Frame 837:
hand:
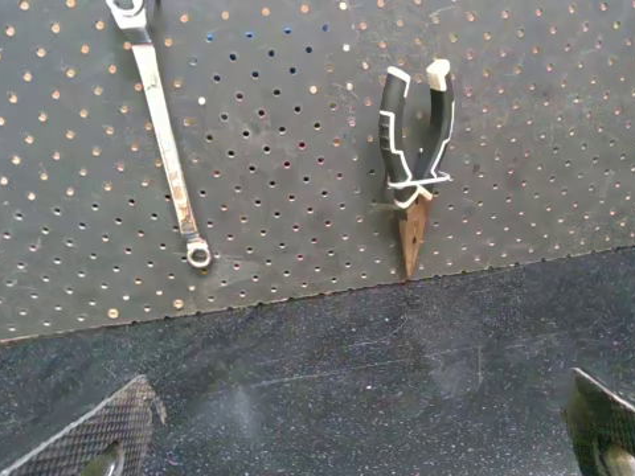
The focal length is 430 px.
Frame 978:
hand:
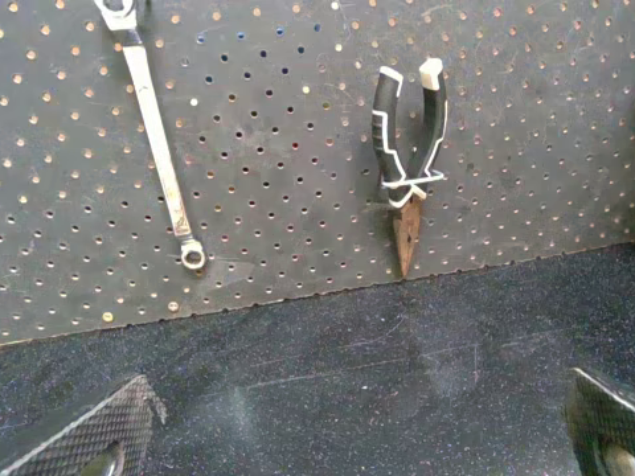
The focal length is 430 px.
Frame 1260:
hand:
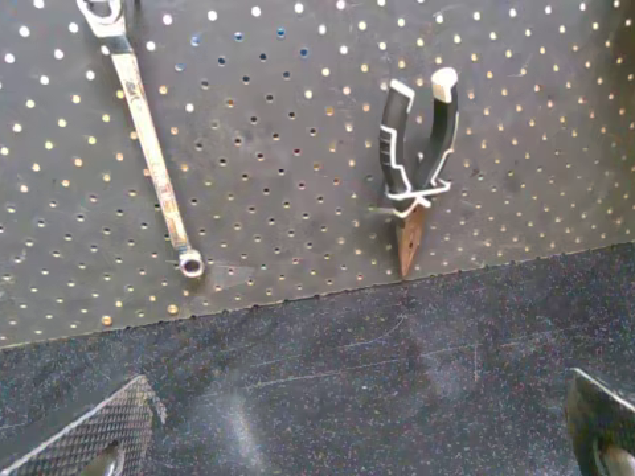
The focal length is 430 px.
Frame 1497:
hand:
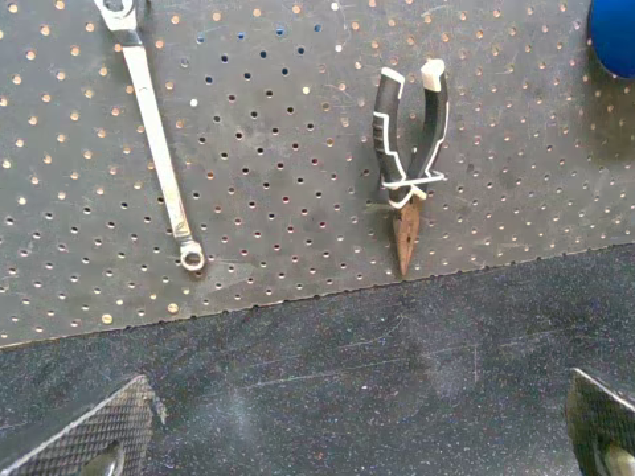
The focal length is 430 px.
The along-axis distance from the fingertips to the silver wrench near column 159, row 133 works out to 212 millimeters.
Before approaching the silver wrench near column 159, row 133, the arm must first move 141 millimeters left and 9 millimeters up.
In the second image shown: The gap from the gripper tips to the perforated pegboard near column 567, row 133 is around 334 millimeters.
